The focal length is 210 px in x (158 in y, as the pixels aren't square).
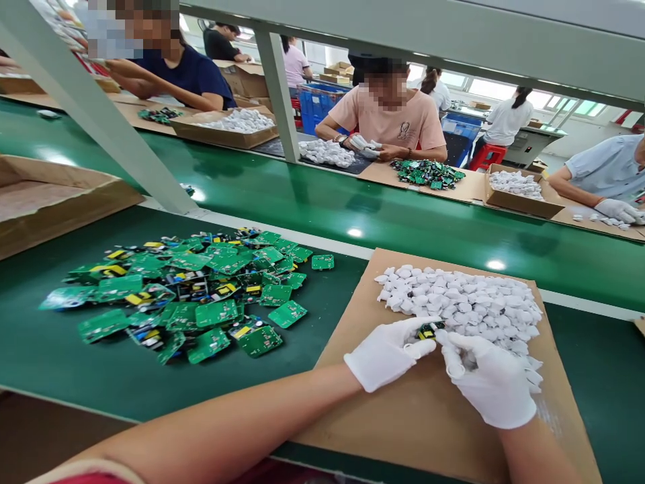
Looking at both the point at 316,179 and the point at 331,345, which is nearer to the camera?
the point at 331,345

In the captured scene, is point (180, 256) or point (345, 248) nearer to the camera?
point (180, 256)

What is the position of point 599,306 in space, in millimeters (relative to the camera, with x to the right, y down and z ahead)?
(580, 188, 280)

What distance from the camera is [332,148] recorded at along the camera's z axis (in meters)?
0.814

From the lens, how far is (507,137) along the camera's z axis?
1959 mm

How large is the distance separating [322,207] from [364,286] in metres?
0.897

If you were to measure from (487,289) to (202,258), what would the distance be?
1.623ft

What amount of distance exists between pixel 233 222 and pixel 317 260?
234mm

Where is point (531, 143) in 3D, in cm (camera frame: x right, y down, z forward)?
(279.2, -185.2, 215.5)

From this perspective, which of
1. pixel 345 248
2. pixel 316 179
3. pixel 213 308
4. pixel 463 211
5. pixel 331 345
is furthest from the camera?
pixel 316 179

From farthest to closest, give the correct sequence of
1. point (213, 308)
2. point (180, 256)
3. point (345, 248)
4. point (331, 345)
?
1. point (345, 248)
2. point (180, 256)
3. point (213, 308)
4. point (331, 345)

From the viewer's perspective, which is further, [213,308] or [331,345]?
[213,308]

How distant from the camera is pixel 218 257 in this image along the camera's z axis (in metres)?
0.426

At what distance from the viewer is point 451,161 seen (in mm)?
2436

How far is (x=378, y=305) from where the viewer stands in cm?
35.7

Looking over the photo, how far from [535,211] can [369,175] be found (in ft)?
2.060

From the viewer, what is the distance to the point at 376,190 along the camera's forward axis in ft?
2.526

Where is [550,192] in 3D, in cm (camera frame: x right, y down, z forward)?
(86.7, -26.8, 58.6)

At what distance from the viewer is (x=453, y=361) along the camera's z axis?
214 mm

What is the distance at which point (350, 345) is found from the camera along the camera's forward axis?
0.320m

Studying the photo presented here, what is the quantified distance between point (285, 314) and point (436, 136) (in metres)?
1.101

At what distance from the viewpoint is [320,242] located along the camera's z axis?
494 mm

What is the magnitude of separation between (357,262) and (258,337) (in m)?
0.223
